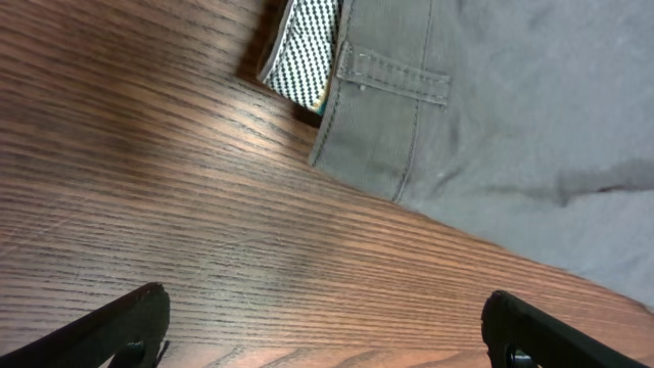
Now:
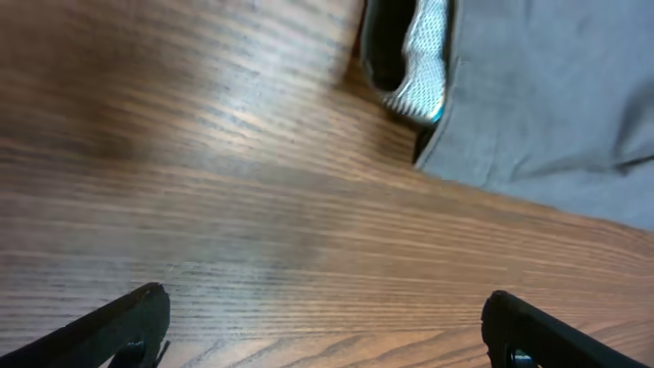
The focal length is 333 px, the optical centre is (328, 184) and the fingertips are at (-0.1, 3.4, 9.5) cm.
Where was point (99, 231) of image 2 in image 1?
[133, 229]
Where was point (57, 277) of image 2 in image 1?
[89, 272]
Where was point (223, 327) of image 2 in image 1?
[243, 333]
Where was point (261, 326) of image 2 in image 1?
[280, 334]
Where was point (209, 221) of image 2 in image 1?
[238, 225]
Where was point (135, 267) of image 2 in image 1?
[164, 267]
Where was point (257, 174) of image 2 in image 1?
[289, 181]
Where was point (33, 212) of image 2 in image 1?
[73, 206]
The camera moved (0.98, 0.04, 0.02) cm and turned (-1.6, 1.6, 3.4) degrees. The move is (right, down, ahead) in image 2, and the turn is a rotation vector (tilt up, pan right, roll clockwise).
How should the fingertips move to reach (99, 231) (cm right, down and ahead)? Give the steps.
Match in image 1: (133, 229)
Lens distortion: small
Without the rotation = (133, 229) rotated by (1.6, -1.6, -3.4) degrees = (124, 232)
Disparity in x = 124 - 99 = 25 px
Pixels from centre = 124 - 328 = -204 px
Depth = (focal length * move right - pixels from centre * move ahead) / disparity = (333 * 0.98 - (-204) * 0.02) / 25 = (326.34 - (-4.08)) / 25 = 330.42 / 25 = 13.2 cm
Right of the camera = (x - centre x) * depth / focal length = (99 - 328) * 13.2 / 333 = -9.1 cm
Down from the camera = (y - centre y) * depth / focal length = (231 - 184) * 13.2 / 333 = 1.9 cm
From the fingertips = (right, down, depth) - fingertips = (-9.1, 1.9, 13.2) - (-0.1, 3.4, 9.5) = (-9.0, -1.5, 3.7) cm
Between the fingers? no
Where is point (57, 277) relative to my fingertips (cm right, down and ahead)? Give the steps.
Match in image 1: (89, 272)
Lens distortion: small
Without the rotation = (89, 272) rotated by (1.6, -1.6, -3.4) degrees = (82, 278)
Disparity in x = 82 - 57 = 25 px
Pixels from centre = 82 - 328 = -246 px
Depth = (focal length * move right - pixels from centre * move ahead) / disparity = (333 * 0.98 - (-246) * 0.02) / 25 = (326.34 - (-4.92)) / 25 = 331.26 / 25 = 13.3 cm
Right of the camera ~ -11.0 cm
Down from the camera ~ 3.7 cm
From the fingertips = (right, down, depth) - fingertips = (-11.0, 3.7, 13.3) - (-0.1, 3.4, 9.5) = (-10.9, 0.3, 3.8) cm
Between the fingers? no
